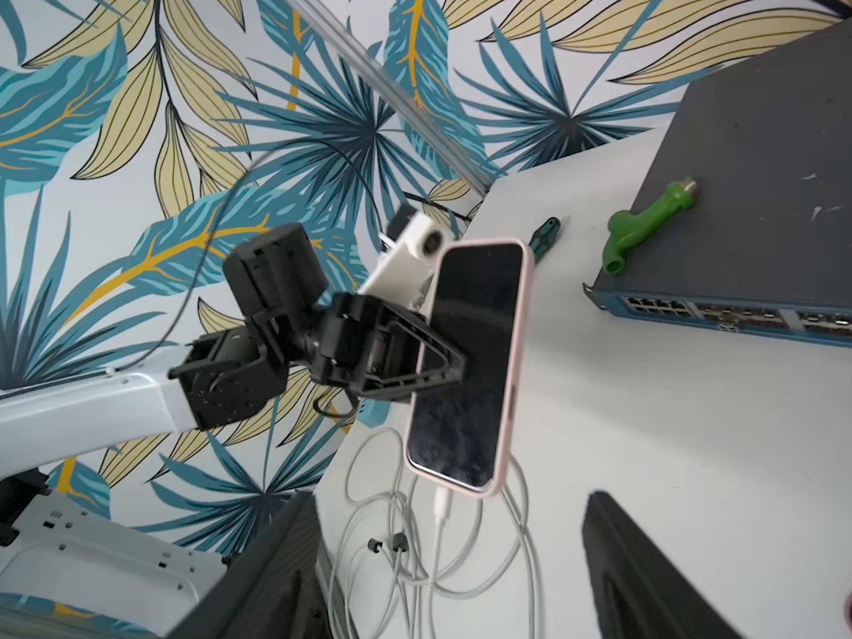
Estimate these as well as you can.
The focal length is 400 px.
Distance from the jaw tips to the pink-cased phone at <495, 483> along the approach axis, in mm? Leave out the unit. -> 101
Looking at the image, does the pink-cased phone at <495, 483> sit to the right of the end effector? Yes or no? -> yes
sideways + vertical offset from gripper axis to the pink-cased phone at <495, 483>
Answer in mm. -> right by 26, down by 117
